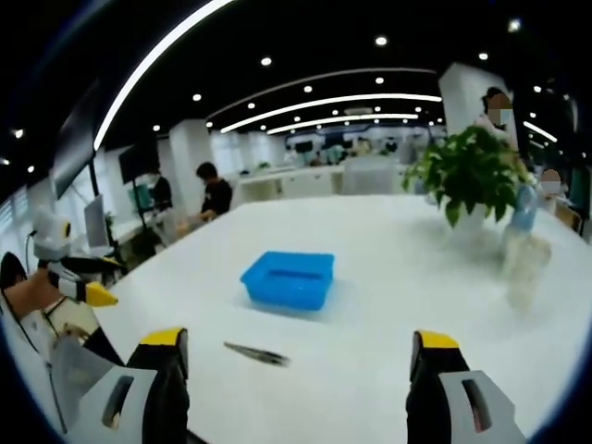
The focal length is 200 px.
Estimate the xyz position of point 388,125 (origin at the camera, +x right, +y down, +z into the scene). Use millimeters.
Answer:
(2476, -3056, 4409)

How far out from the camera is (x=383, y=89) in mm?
3156

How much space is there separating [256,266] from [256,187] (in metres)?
3.271

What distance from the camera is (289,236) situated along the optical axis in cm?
67.6

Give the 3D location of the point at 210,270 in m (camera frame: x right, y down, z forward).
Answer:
(-0.262, 0.104, 0.537)

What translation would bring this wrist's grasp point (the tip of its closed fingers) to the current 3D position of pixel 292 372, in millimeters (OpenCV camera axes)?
(-12, 133, 105)

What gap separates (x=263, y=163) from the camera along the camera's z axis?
16.324 feet

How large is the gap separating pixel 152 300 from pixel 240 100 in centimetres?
397.2

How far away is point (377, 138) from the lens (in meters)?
4.672

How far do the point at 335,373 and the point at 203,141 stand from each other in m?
4.173

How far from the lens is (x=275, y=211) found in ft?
3.326

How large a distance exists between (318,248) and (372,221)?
262 millimetres

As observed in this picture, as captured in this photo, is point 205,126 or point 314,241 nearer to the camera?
point 314,241

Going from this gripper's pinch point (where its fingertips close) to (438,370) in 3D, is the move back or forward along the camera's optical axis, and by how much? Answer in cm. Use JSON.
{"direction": "back", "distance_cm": 7.3}

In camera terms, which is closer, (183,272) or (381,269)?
(381,269)

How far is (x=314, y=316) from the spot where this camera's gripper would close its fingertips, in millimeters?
222

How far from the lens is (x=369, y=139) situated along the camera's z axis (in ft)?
15.499

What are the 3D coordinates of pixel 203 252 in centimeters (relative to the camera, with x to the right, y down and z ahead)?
(-35.4, 6.5, 66.5)

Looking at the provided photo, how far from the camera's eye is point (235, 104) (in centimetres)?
313.2

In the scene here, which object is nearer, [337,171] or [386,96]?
[337,171]

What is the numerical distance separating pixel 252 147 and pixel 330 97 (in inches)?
104.45

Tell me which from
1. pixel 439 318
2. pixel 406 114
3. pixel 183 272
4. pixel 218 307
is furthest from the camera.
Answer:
pixel 406 114

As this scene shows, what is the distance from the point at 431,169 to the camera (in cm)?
44.5

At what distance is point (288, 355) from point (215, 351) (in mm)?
128

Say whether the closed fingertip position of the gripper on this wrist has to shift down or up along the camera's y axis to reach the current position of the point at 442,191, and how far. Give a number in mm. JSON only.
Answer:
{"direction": "up", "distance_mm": 180}

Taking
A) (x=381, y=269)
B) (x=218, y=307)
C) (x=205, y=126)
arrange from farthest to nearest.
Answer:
(x=205, y=126) → (x=381, y=269) → (x=218, y=307)

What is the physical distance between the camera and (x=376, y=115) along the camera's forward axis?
425.5 cm
